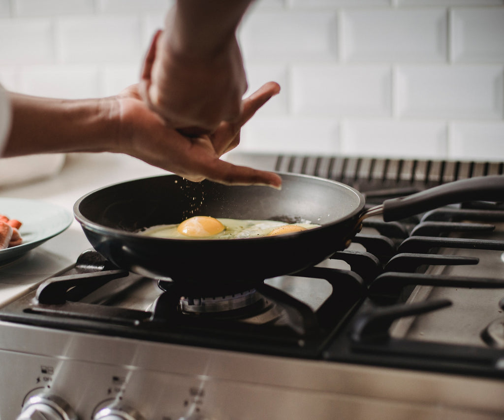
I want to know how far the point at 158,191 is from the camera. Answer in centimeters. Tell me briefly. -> Measured from the camera, the point at 158,191 is 93.7 centimetres away.
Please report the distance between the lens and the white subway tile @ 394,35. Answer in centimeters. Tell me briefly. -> Along the camera's viewing axis, the white subway tile @ 394,35 is 116.7 centimetres out.
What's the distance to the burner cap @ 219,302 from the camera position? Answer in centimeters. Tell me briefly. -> The burner cap @ 219,302 lies at roughly 77.4 centimetres from the camera.
